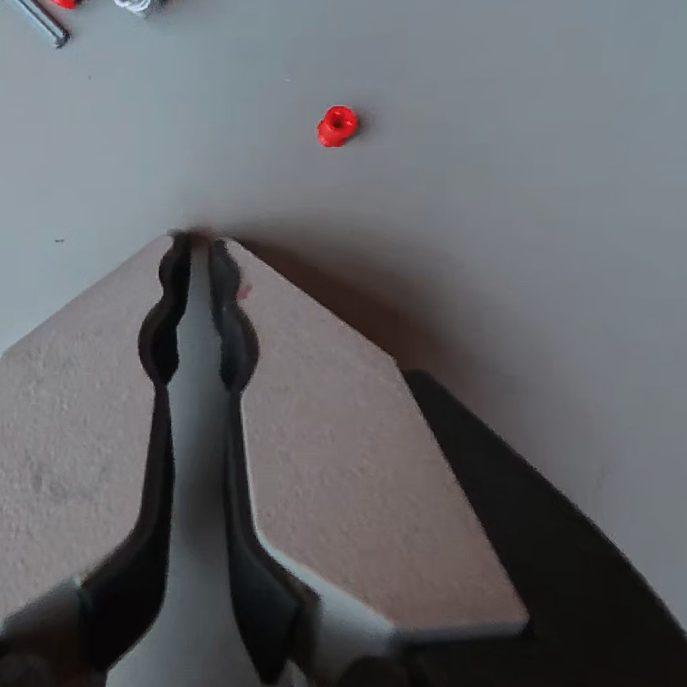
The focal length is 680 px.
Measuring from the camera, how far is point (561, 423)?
17.4 centimetres

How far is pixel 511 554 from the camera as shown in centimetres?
7.7

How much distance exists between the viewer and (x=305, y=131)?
16.1 cm

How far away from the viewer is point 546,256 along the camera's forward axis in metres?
0.18

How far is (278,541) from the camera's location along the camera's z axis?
73 millimetres

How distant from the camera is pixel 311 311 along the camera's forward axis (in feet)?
0.35
